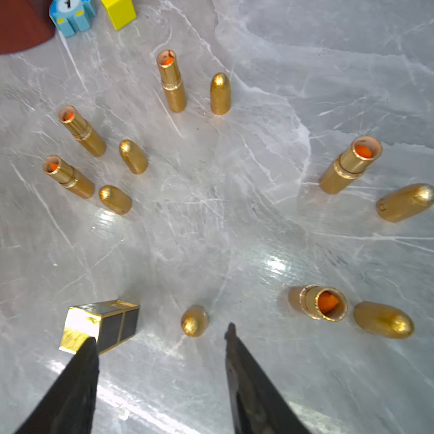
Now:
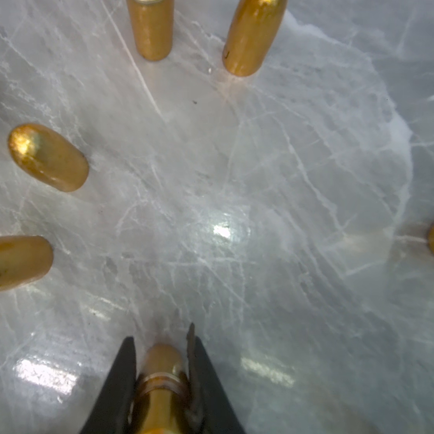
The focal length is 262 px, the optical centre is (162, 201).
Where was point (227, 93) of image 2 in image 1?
[213, 123]
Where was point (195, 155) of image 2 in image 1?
[198, 153]
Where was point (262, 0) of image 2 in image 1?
[216, 84]
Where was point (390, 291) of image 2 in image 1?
[300, 210]
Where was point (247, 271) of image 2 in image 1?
[225, 204]
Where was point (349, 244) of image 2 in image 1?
[277, 188]
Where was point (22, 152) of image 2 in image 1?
[124, 151]
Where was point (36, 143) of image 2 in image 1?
[129, 147]
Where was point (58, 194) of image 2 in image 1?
[134, 175]
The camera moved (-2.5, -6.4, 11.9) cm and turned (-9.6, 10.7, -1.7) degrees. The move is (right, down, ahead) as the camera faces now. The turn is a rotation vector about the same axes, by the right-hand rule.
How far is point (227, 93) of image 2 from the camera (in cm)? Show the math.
Same point in image 1: (213, 123)
Lens distortion: small, but non-square pixels can throw off triangulation
Depth by eye ≈ 12.4 cm
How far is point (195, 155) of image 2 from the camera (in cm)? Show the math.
Same point in image 1: (198, 153)
Lens distortion: small
Corrected for the turn = (198, 153) rotated by (9.6, -10.7, 1.7) degrees = (151, 107)
Shift in y = 107 - 155 = -48 px
Pixels from centre = 107 - 201 = -94 px
Depth = (focal length · move down - pixels from centre · move ahead) / shift = (262 · (-6.4) - (-94) · 11.9) / (-48) = (-1676.8 - (-1118.6)) / (-48) = -558.2 / (-48) = 11.6 cm
